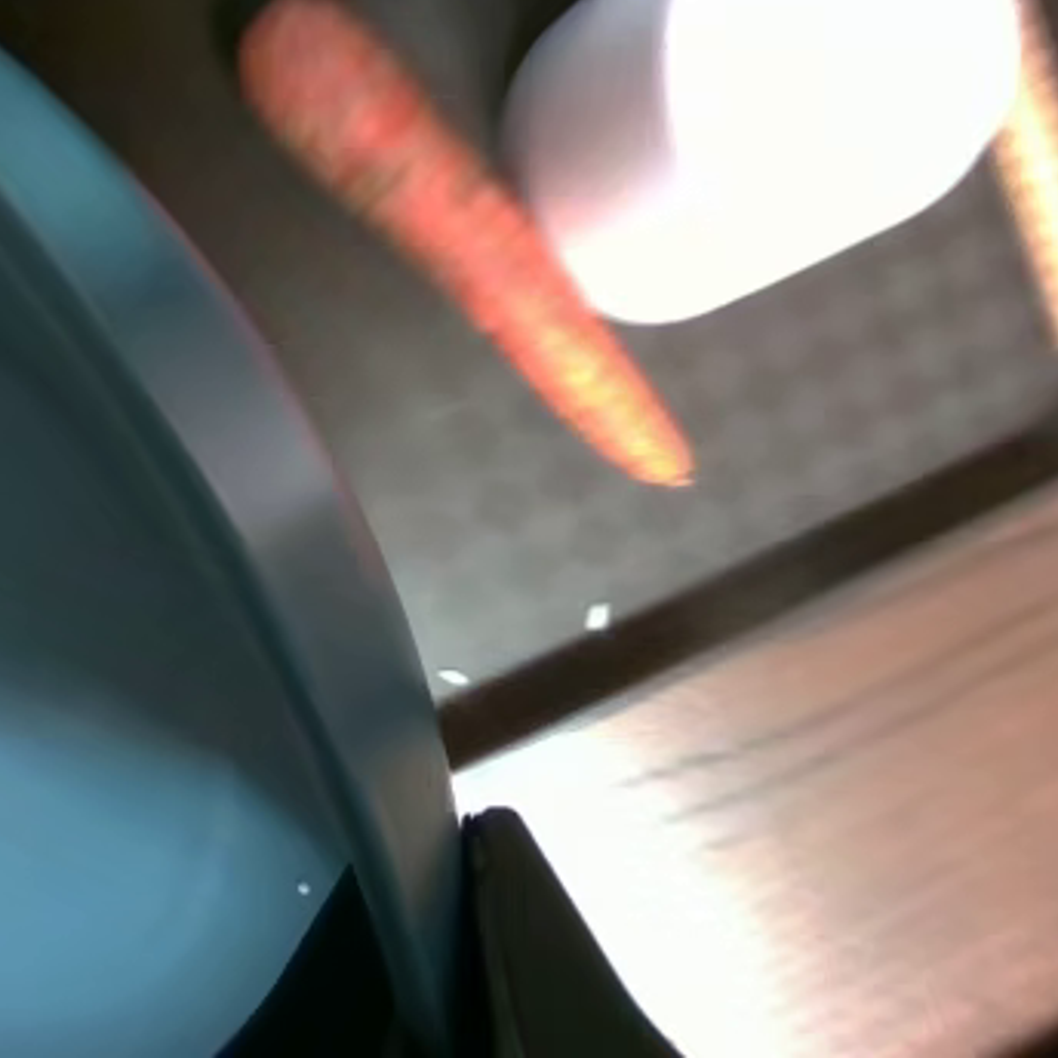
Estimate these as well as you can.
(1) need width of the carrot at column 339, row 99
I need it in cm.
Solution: 2.3 centimetres
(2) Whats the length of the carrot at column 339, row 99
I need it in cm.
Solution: 13.4 centimetres
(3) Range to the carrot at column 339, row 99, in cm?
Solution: 19.5 centimetres
